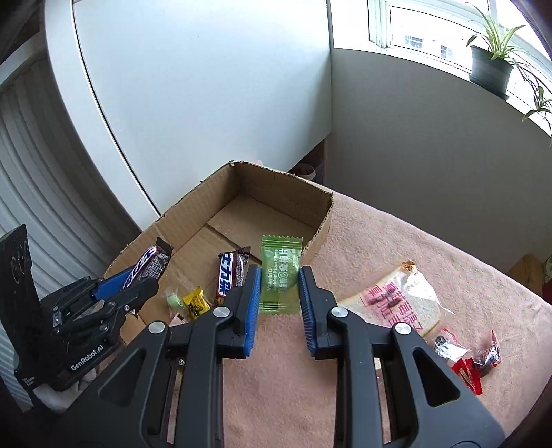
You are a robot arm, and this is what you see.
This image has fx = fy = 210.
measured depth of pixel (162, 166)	28 centimetres
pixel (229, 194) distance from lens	32 centimetres
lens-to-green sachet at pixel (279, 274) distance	12 centimetres
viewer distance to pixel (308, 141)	62 centimetres
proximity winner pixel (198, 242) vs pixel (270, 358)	pixel (270, 358)
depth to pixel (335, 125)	69 centimetres
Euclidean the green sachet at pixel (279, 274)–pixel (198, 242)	20 centimetres
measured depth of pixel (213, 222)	30 centimetres
